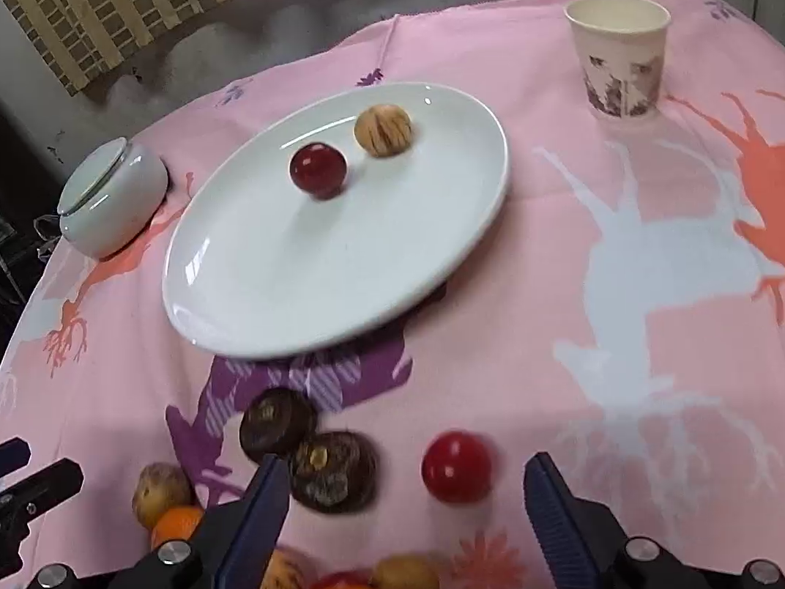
Prompt: In this photo, which way must the white plate seen at (269, 302) travel vertically to reach the tan striped fruit seen at (384, 130): up or down?
A) up B) down
Response: A) up

Prompt: From the camera's point of view, does the small red tomato seen at (458, 467) need to move closer or farther to get to the tan striped fruit seen at (384, 130)?
A) farther B) closer
Response: A) farther

Prompt: Going by the photo, to move the paper cup seen at (621, 60) to where the white plate seen at (269, 302) is, would you go right or left?
A) right B) left
Response: B) left

